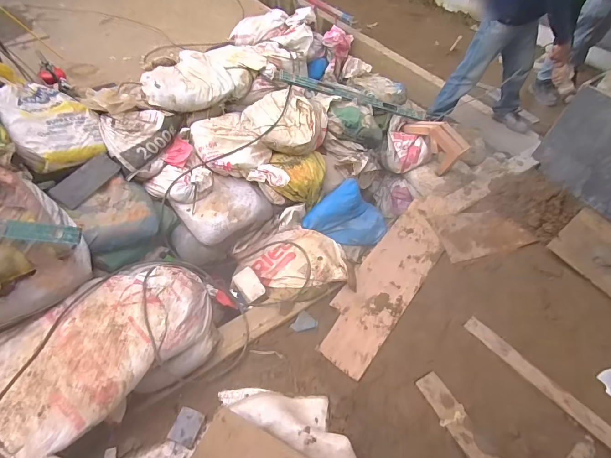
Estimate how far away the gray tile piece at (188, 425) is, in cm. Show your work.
Opposite edges: (195, 410), (178, 444)
Physical span: about 14.2 cm
Apparent span = sqrt((195 - 178)^2 + (444 - 410)^2) = 38 px
Focal length: about 350 px
Distance from the camera = focal length * physical span / apparent span = 350 * 14.2 / 38 = 130.8 cm
